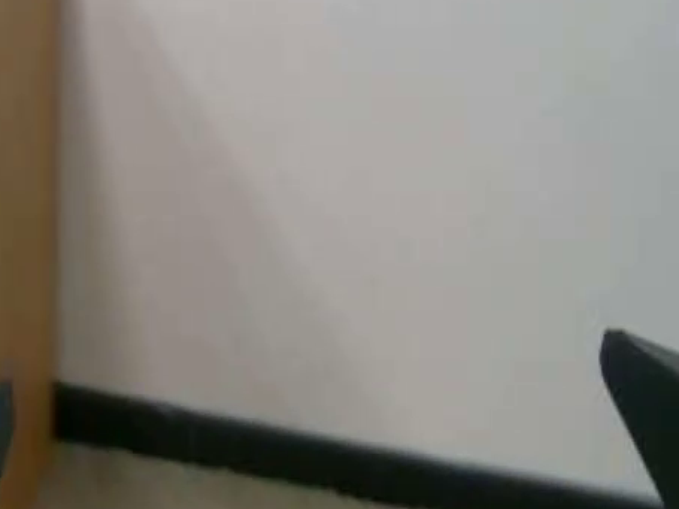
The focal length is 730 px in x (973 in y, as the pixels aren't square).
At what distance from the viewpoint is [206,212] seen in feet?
2.356

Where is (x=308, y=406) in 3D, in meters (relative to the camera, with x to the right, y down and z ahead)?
(-0.035, 0.123, 0.782)

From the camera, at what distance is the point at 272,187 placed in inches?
27.97

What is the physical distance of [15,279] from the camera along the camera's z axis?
609 mm

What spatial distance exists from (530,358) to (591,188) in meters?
0.142

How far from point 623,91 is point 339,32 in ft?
0.835

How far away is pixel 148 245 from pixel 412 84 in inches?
11.25

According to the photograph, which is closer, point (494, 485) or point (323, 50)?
point (323, 50)

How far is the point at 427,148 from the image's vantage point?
0.699 meters

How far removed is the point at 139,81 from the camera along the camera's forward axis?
68.0 centimetres

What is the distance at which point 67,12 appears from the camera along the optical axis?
658 mm

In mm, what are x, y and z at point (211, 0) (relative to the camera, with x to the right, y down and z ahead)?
(-117, -172, 660)

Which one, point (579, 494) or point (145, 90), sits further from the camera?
point (579, 494)

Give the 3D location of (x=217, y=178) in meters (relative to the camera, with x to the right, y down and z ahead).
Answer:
(-0.121, -0.055, 0.708)

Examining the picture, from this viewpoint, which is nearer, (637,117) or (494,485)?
(637,117)

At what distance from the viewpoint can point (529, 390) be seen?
2.534ft

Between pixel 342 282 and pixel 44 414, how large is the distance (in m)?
0.328

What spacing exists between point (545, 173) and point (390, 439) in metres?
0.261

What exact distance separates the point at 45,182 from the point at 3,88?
0.421 feet

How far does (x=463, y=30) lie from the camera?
2.190ft

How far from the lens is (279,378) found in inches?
30.43
